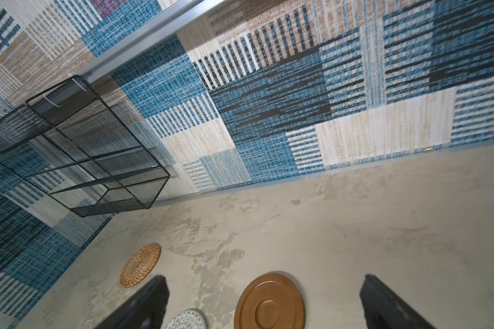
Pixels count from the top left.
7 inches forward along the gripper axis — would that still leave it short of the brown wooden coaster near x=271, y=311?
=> No.
